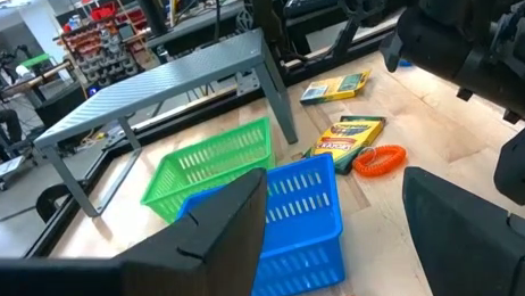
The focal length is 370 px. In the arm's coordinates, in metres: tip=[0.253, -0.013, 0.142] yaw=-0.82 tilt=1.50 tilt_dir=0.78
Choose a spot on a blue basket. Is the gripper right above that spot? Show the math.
Blue basket: at (302, 262)
Spot straight below the gripper: below the image
Gap right in the image ~ -0.060 m
Gap up in the image ~ 0.105 m
Image right, in the arm's axes = (cos(yaw), sin(yaw)) = (cos(-0.82), sin(-0.82)) = (0.682, -0.731)
Image up, in the arm's axes = (-sin(yaw), cos(yaw)) = (0.731, 0.682)
Move = gap right * image right + gap up * image up = -0.060 * (0.682, -0.731) + 0.105 * (0.731, 0.682) = (0.036, 0.115) m
New position = tip + move = (0.253, -0.013) + (0.036, 0.115) = (0.289, 0.102) m
Length of the move = sqrt(0.036**2 + 0.115**2) = 0.121 m
Lined up (within 0.02 m)? 0.121 >= 0.02, so no
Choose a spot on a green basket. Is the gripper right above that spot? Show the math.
Green basket: at (203, 165)
Spot straight below the gripper: below the image
Gap right in the image ~ -0.204 m
Gap up in the image ~ 0.328 m
Image right, in the arm's axes = (cos(yaw), sin(yaw)) = (cos(-0.82), sin(-0.82)) = (0.682, -0.731)
Image up, in the arm's axes = (-sin(yaw), cos(yaw)) = (0.731, 0.682)
Move = gap right * image right + gap up * image up = -0.204 * (0.682, -0.731) + 0.328 * (0.731, 0.682) = (0.101, 0.373) m
New position = tip + move = (0.253, -0.013) + (0.101, 0.373) = (0.354, 0.360) m
Length of the move = sqrt(0.101**2 + 0.373**2) = 0.386 m
Lined up (within 0.02 m)? 0.386 >= 0.02, so no
